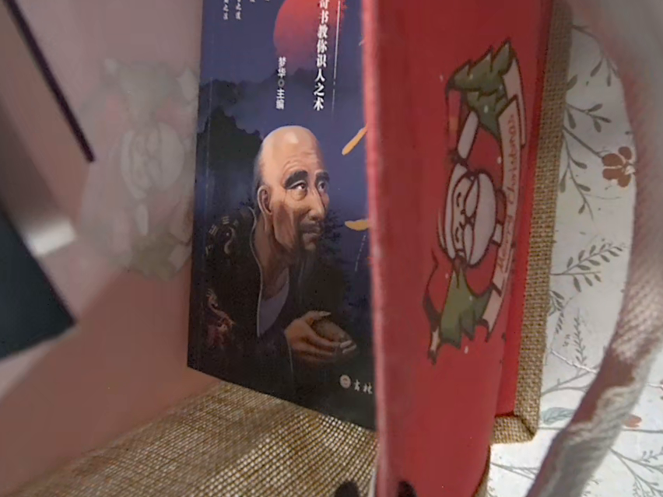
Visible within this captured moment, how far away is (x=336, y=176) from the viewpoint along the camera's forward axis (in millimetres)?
205

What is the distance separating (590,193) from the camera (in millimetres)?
260

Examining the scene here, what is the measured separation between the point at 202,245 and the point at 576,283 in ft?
0.620

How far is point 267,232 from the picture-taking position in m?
0.223

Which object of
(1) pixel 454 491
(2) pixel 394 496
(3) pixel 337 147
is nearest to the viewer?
(2) pixel 394 496

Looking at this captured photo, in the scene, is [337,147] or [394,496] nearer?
[394,496]

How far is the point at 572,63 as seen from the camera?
0.852ft

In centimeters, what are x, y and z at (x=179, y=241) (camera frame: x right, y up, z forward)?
(-6.6, 0.4, 23.9)

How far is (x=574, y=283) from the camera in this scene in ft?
0.878

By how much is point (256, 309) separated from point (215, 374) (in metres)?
0.036

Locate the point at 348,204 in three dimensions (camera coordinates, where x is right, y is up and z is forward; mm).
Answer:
(7, 17, 204)

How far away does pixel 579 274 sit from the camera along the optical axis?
0.266 metres

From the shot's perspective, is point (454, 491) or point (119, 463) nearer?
point (454, 491)

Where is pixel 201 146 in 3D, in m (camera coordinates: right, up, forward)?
(-0.056, 0.043, 0.237)

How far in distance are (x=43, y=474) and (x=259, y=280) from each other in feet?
0.322

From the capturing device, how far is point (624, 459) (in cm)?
26.2

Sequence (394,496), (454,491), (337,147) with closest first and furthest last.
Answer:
(394,496)
(454,491)
(337,147)

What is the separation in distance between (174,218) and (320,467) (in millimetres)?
114

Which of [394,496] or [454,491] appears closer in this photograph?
[394,496]

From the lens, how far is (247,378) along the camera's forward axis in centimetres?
23.5

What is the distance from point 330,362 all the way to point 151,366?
0.078 m

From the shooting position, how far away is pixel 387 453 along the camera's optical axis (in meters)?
0.081

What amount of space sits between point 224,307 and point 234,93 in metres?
0.086
